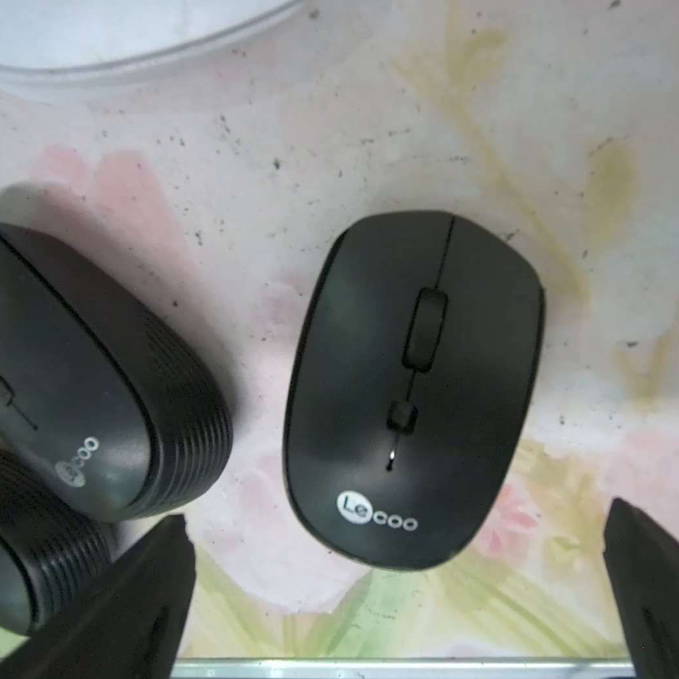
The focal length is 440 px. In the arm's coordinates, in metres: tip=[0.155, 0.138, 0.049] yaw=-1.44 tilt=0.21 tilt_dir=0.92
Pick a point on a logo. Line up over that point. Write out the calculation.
Logo: pixel (357, 510)
Going straight down, the gripper lands at: (407, 483)
Error right in the picture ≈ -0.012 m
Error up in the picture ≈ -0.009 m
Picture right, in the arm's axes = (cos(yaw), sin(yaw)) = (cos(-1.44), sin(-1.44)) = (0.130, -0.991)
Picture up, in the arm's axes = (-sin(yaw), cos(yaw)) = (0.991, 0.130)
Move = error right × picture right + error up × picture up = -0.012 × (0.130, -0.991) + (-0.009) × (0.991, 0.130) = (-0.010, 0.011) m
Goal = tip + move = (0.155, 0.138) + (-0.010, 0.011) = (0.145, 0.149) m
Distance to move = √((-0.010)² + 0.011²) = 0.015 m
Lined up to begin with (within 0.02 m)? 0.015 < 0.02, so yes
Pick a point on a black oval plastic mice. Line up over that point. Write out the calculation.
Black oval plastic mice: pixel (425, 315)
Going straight down, the gripper lands at: (407, 483)
Error right in the picture ≈ 0.003 m
Error up in the picture ≈ 0.041 m
Picture right, in the arm's axes = (cos(yaw), sin(yaw)) = (cos(-1.44), sin(-1.44)) = (0.130, -0.991)
Picture up, in the arm's axes = (-sin(yaw), cos(yaw)) = (0.991, 0.130)
Move = error right × picture right + error up × picture up = 0.003 × (0.130, -0.991) + 0.041 × (0.991, 0.130) = (0.041, 0.002) m
Goal = tip + move = (0.155, 0.138) + (0.041, 0.002) = (0.196, 0.140) m
Distance to move = √(0.041² + 0.002²) = 0.041 m
Lined up to begin with (within 0.02 m)? 0.041 ≥ 0.02, so no
